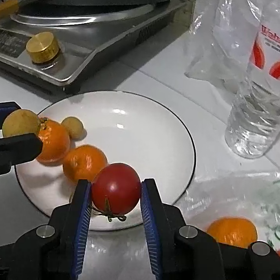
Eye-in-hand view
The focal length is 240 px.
Operator: Find the distance between the white table seen at (150, 77) and the red tomato seen at (116, 187). In centimetres, please. Roughly is fine. Reply in plain English.
Robot: My estimate is 30 cm.
Operator: The small tan fruit seen at (75, 126) — depth in centimetres? Roughly is fine. Reply in plain English.
Robot: 25 cm, roughly.
Operator: If I drew a straight line from the white plate seen at (150, 116) to the brass knob seen at (42, 47), how long would it be in centimetres? Roughly is fine. Reply in plain English.
Robot: Estimated: 15 cm.
Operator: Which has the lower depth value, the white table seen at (150, 77) or the red tomato seen at (116, 187)? Reply in plain English.
Robot: The red tomato is the nearer one.
Operator: Is the spot at pixel (46, 99) or the brass knob seen at (42, 47) the nearer one? Reply in plain English.
Robot: The brass knob seen at (42, 47) is closer.
Operator: I want to know how far the white plate seen at (150, 116) is from the camera. In centimetres, please. Roughly is fine. Reply in plain English.
Robot: The white plate seen at (150, 116) sits about 28 cm away.
